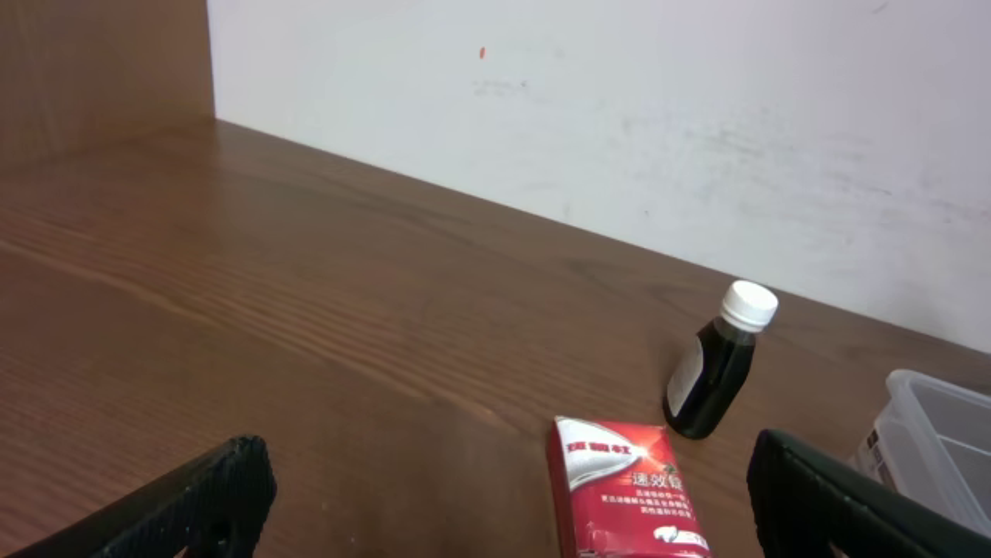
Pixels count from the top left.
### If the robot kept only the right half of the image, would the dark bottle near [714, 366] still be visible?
yes

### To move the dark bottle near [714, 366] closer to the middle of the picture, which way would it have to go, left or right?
left

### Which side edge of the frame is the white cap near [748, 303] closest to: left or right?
right

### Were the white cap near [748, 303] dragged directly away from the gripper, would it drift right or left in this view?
right

